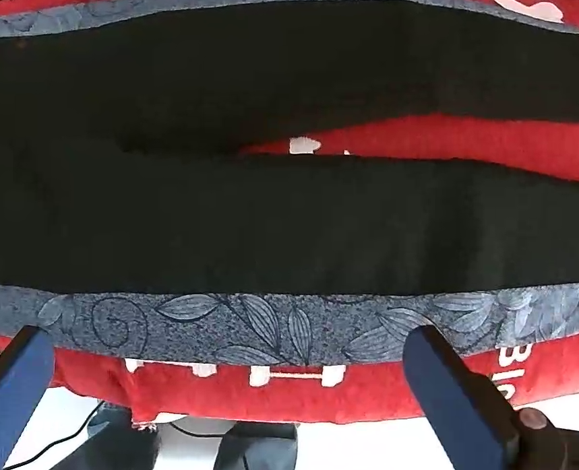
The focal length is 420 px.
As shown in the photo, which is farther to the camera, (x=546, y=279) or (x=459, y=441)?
(x=546, y=279)

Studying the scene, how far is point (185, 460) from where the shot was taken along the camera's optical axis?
0.696 meters

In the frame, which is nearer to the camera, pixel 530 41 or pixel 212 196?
pixel 212 196

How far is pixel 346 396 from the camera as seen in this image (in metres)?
0.337

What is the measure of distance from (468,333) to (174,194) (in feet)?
0.841

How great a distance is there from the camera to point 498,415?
76mm

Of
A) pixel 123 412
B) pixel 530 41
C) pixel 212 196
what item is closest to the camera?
pixel 212 196

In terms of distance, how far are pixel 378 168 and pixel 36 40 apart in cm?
37.1

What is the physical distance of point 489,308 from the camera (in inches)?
12.13

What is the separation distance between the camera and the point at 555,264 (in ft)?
1.042

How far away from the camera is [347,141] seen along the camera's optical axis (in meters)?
0.334

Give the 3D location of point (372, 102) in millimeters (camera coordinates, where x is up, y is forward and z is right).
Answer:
(109, 330, 72)

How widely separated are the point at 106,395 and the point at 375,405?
0.247 meters

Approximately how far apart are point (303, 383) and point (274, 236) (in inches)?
5.03

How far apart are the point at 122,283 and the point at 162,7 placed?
275 millimetres

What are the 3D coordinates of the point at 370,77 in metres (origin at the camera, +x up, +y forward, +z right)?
(0.133, 0.336, 0.073)

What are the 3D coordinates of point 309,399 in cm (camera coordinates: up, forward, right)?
(-14.1, 33.7, 2.1)

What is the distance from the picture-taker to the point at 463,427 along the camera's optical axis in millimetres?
82

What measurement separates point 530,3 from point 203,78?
1.352 ft

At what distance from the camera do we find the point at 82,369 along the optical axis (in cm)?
33.0

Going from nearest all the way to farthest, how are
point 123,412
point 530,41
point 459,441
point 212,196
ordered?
point 459,441 → point 212,196 → point 530,41 → point 123,412

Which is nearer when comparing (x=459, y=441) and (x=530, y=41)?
(x=459, y=441)

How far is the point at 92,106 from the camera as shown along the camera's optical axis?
1.079 feet
